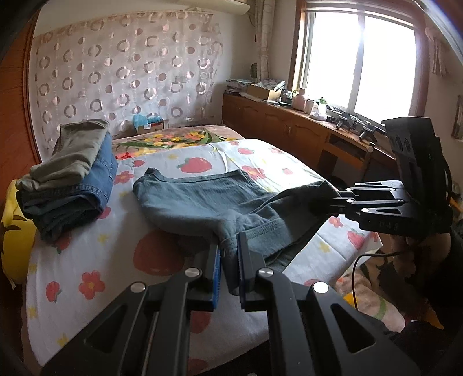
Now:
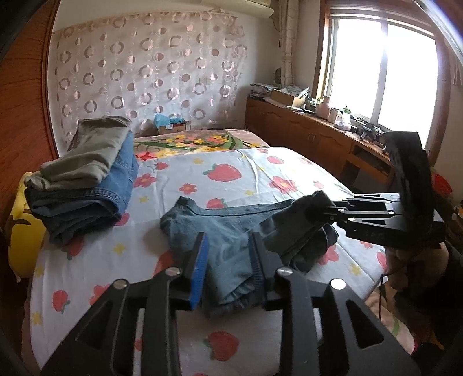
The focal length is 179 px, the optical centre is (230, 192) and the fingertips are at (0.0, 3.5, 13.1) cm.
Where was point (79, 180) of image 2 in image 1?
[65, 178]
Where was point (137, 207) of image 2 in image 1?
[117, 201]
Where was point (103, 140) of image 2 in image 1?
[84, 142]
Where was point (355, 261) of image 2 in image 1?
[324, 240]
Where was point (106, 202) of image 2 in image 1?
[90, 196]
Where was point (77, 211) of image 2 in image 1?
[65, 207]
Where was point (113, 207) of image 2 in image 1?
[96, 200]
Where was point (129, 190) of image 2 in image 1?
[110, 186]
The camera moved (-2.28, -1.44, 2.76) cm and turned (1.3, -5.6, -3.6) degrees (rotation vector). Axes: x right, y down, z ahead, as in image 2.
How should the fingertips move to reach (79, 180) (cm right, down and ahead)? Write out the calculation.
In image 1: (65, 178)
Lens distortion: too large to triangulate
Estimated depth: about 16.7 cm
Right of the camera: about -19.4 cm
Down from the camera: about -1.5 cm
From the fingertips = (right, down, depth) - fingertips = (-19.4, -1.5, 16.7) - (0.0, 3.5, 13.1) = (-19.4, -5.0, 3.6) cm
Between the fingers? no
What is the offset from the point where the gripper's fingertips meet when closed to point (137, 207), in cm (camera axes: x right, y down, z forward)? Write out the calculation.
In image 1: (117, 201)
Lens distortion: too large to triangulate
Estimated depth: about 27.9 cm
Right of the camera: about -16.2 cm
Down from the camera: about 2.6 cm
From the fingertips = (right, down, depth) - fingertips = (-16.2, 2.6, 27.9) - (0.0, 3.5, 13.1) = (-16.2, -0.9, 14.8) cm
Between the fingers? no
